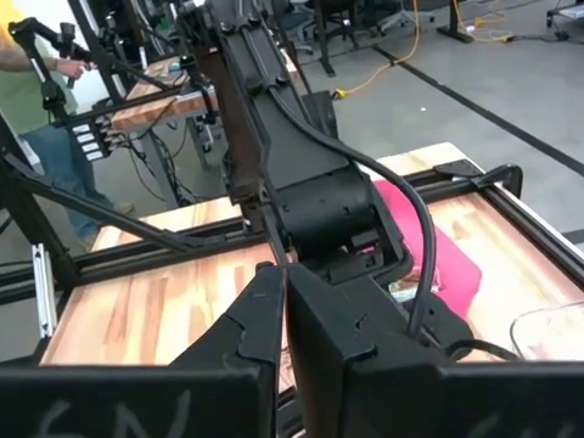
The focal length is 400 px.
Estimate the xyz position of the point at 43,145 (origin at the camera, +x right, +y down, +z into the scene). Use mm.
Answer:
(-1166, -346, 1739)

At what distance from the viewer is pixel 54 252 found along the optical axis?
2.085 ft

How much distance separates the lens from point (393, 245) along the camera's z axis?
0.259 m

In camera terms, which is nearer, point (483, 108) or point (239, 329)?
point (239, 329)

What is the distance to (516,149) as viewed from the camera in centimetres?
235.6

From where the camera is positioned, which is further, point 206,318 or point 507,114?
point 507,114

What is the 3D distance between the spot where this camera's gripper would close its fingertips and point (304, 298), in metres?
0.025

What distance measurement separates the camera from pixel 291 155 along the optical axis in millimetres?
267

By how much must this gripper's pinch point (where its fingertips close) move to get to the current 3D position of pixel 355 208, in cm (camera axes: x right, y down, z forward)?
(4.0, -2.4, 14.6)

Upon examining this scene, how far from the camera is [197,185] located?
2.610m

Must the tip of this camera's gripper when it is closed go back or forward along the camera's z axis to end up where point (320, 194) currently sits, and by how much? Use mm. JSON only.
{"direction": "forward", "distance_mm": 146}

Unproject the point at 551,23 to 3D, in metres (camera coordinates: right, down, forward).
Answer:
(2.299, -1.739, 3.736)

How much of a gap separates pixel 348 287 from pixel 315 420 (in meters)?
0.165

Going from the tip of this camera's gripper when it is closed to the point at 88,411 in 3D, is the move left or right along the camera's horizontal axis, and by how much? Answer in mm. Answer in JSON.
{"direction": "left", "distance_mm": 17}

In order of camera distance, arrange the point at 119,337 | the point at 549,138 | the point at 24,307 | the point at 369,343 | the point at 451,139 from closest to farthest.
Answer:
the point at 369,343
the point at 119,337
the point at 24,307
the point at 549,138
the point at 451,139

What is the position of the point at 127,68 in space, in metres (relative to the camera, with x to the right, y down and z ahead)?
(-0.689, -0.629, 1.585)

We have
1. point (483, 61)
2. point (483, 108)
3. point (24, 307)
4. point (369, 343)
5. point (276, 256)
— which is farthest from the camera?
point (483, 61)

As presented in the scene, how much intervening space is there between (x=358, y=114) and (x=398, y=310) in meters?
3.185

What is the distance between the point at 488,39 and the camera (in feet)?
13.086

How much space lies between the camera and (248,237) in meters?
0.679

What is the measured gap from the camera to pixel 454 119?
9.239 ft

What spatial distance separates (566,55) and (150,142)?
3349 millimetres

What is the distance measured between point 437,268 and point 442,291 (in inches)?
2.34

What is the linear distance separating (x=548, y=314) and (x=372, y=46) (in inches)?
189.61

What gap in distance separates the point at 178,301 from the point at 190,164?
7.903 feet

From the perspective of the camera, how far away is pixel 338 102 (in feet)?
11.604
